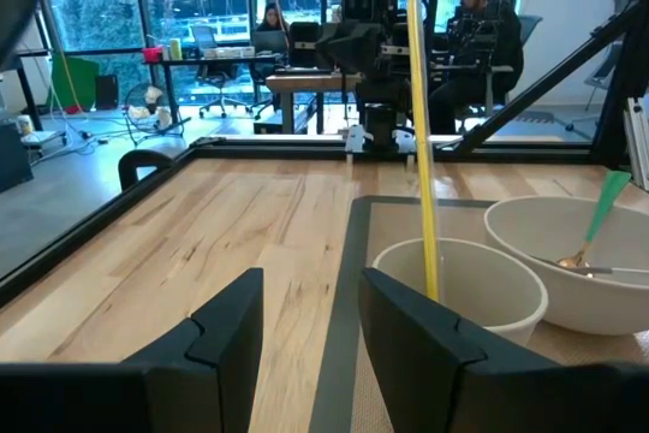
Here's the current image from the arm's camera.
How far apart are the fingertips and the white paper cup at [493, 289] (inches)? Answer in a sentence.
The gap between the jaw tips and the white paper cup at [493, 289] is about 6.2 inches.
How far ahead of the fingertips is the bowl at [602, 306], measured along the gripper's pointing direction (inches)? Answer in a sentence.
For the fingertips to be even with the bowl at [602, 306], the arm must advance 5.0 inches.
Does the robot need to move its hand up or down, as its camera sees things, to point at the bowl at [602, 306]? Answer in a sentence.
To face the bowl at [602, 306] head-on, the arm should shift in its camera frame down.
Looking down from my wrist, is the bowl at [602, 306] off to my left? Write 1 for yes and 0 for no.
0
